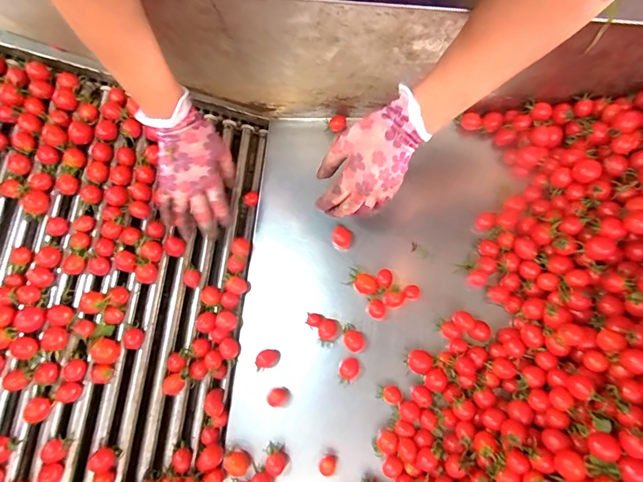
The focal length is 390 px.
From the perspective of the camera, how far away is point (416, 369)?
51.6 centimetres

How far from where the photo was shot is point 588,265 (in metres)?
0.49

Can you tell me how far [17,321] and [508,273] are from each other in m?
0.64

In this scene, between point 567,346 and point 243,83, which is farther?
point 243,83

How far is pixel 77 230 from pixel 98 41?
0.28 m

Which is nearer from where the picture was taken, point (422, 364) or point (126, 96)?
point (422, 364)

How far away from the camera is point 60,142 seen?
1.818 feet

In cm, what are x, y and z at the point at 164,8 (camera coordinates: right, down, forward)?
(-18.5, -27.4, 45.8)

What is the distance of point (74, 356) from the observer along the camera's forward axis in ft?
1.72

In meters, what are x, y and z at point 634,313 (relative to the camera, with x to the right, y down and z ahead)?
(0.367, 0.085, 0.456)

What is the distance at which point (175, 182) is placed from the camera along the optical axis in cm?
52.5

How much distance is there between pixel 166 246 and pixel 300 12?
36.5cm

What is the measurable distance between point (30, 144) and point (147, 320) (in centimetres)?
29.5

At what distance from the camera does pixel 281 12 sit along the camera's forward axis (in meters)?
0.44

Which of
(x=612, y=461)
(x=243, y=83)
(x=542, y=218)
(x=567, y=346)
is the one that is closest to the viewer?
(x=612, y=461)

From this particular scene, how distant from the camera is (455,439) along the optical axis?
1.616 ft

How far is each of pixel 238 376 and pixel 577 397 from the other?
1.405 feet

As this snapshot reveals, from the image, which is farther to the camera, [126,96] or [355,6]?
[126,96]

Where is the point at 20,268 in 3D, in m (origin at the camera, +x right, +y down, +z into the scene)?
(-0.405, 0.036, 0.524)

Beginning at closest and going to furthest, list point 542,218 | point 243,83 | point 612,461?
point 612,461 → point 542,218 → point 243,83

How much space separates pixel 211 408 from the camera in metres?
0.54

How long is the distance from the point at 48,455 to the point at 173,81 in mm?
488

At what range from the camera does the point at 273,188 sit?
24.74 inches
